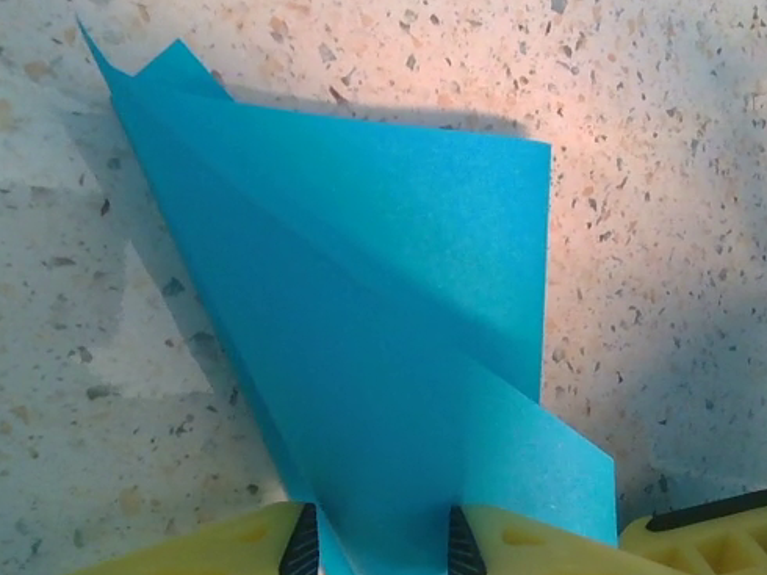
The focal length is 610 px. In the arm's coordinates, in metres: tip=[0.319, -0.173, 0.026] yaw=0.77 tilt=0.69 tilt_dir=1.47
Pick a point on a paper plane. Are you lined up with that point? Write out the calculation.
Paper plane: pixel (378, 293)
Going straight down, the gripper lands at: (383, 533)
Error right in the picture ≈ -0.003 m
Error up in the picture ≈ 0.037 m
Picture right, in the arm's axes = (cos(yaw), sin(yaw)) = (cos(0.77), sin(0.77)) = (0.718, 0.696)
Picture up, in the arm's axes = (-sin(yaw), cos(yaw)) = (-0.696, 0.718)
Move = error right · picture right + error up · picture up = -0.003 · (0.718, 0.696) + 0.037 · (-0.696, 0.718) = (-0.028, 0.024) m
New position = tip + move = (0.319, -0.173) + (-0.028, 0.024) = (0.291, -0.149) m
Distance to move = √((-0.028)² + 0.024²) = 0.037 m
Lined up (within 0.02 m)? 0.037 ≥ 0.02, so no
